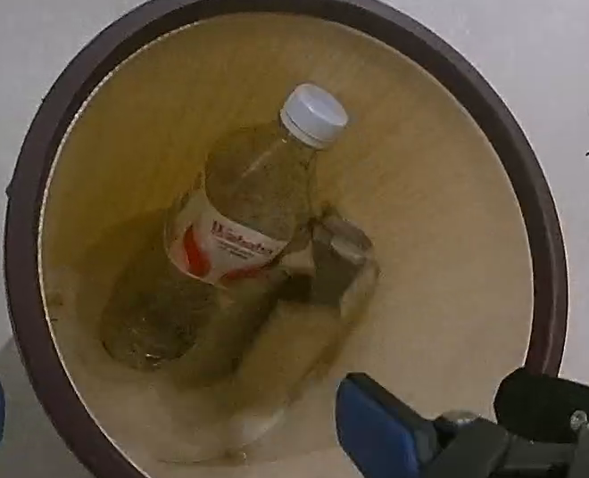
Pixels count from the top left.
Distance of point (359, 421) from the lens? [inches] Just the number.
5
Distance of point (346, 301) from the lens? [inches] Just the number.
16
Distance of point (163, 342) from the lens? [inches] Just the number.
16
